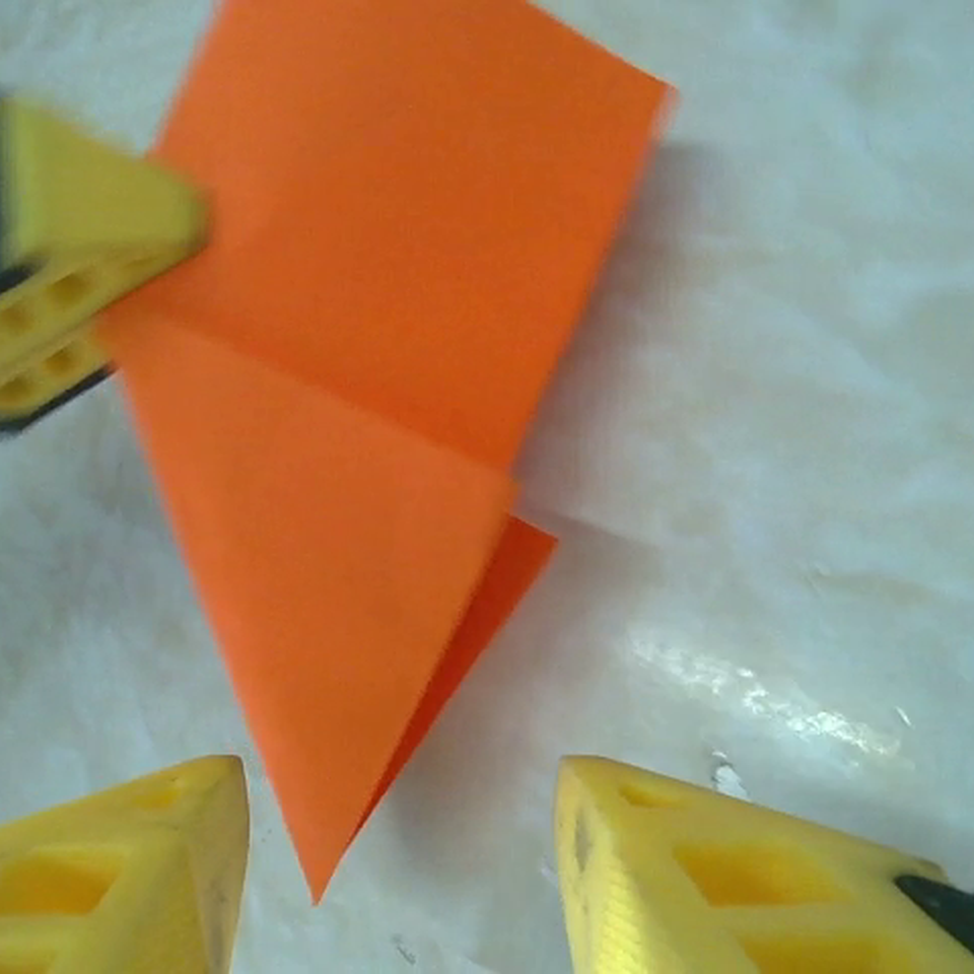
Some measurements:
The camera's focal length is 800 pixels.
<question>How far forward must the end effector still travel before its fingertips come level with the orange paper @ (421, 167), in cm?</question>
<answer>Around 11.4 cm.</answer>
